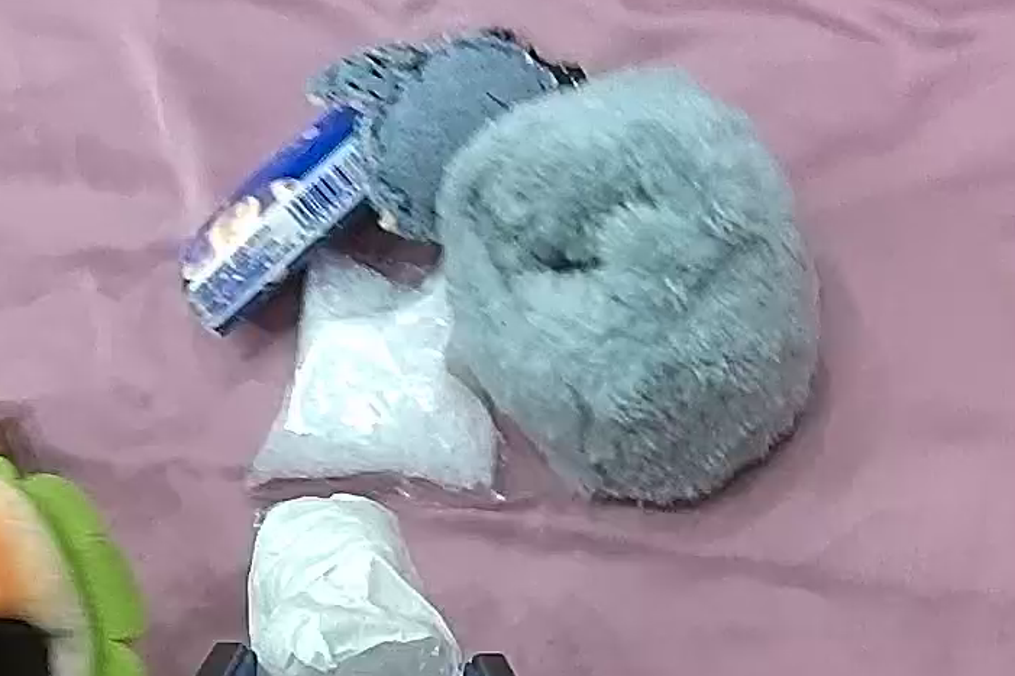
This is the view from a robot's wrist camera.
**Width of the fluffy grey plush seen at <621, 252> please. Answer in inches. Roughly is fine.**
3 inches

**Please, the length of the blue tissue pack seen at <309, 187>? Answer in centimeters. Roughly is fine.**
6 centimeters

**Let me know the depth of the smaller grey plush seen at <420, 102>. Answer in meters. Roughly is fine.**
0.28 meters

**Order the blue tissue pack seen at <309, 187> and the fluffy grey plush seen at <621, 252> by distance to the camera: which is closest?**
The fluffy grey plush

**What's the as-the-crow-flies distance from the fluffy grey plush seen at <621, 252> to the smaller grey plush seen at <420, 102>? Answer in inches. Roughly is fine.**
4 inches

